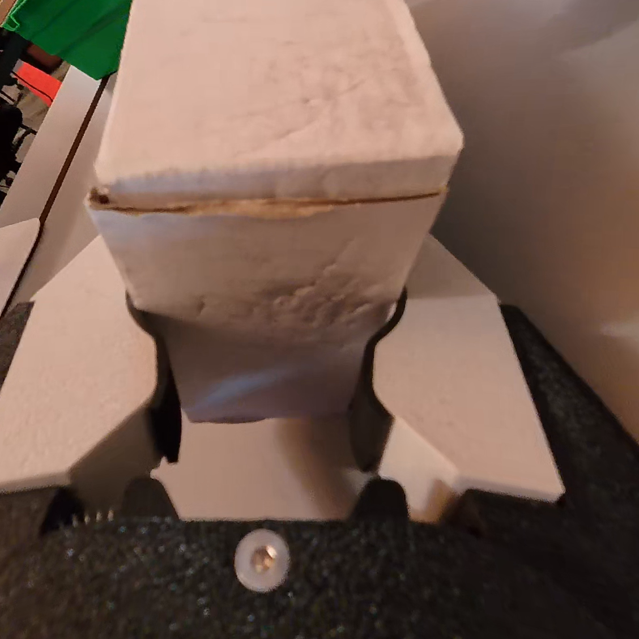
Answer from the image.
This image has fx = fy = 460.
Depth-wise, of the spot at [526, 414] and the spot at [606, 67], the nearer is the spot at [526, 414].
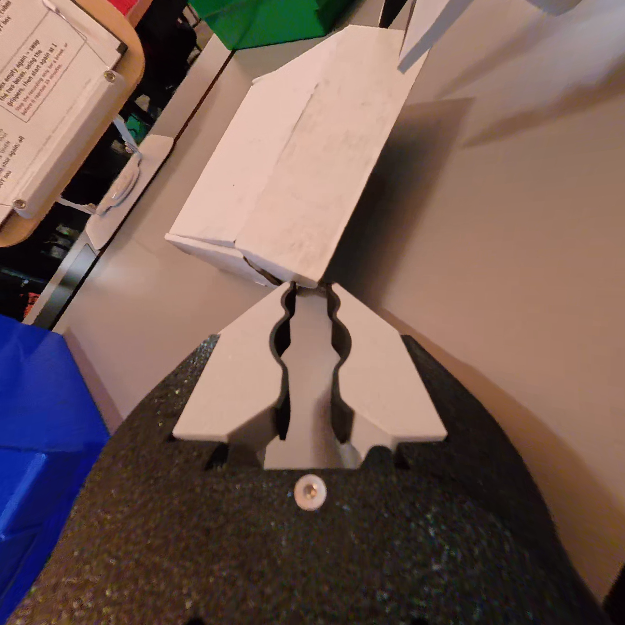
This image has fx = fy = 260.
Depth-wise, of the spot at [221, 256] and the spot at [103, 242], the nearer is the spot at [221, 256].
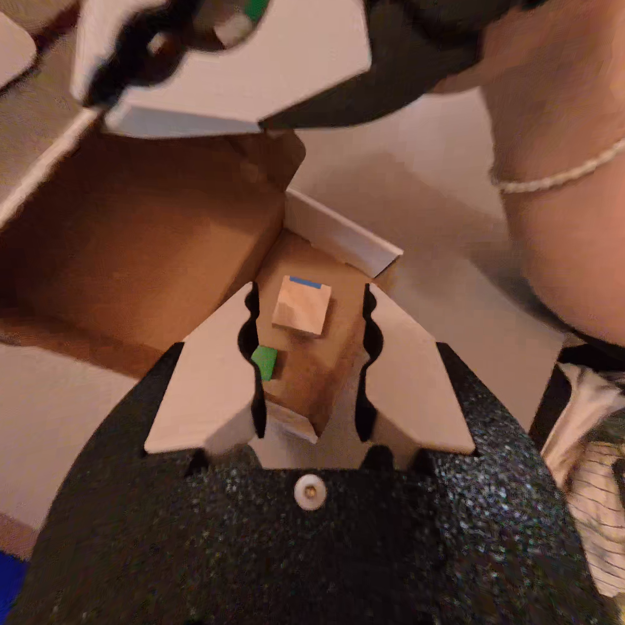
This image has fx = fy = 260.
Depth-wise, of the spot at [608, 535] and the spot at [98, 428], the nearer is the spot at [98, 428].
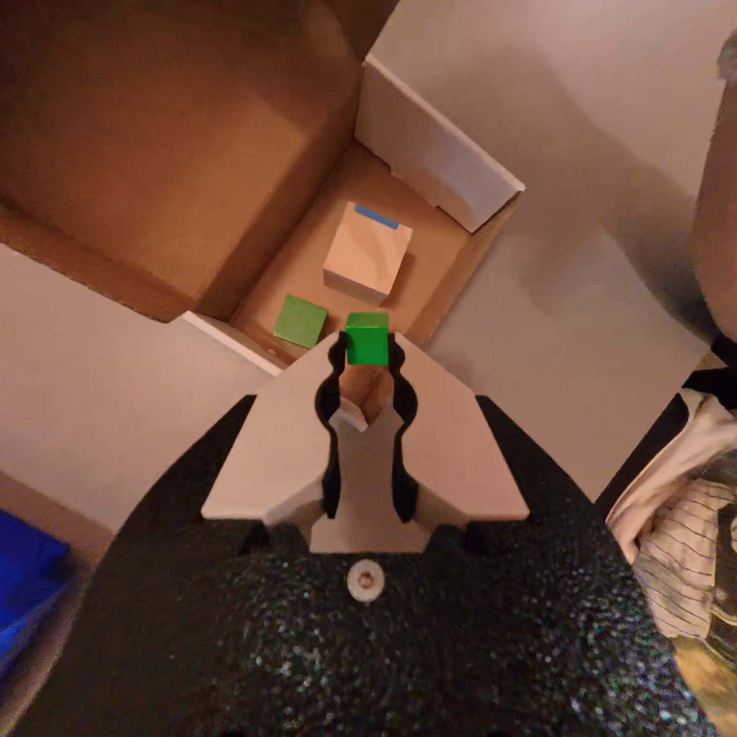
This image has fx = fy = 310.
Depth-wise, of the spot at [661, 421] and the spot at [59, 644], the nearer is the spot at [59, 644].
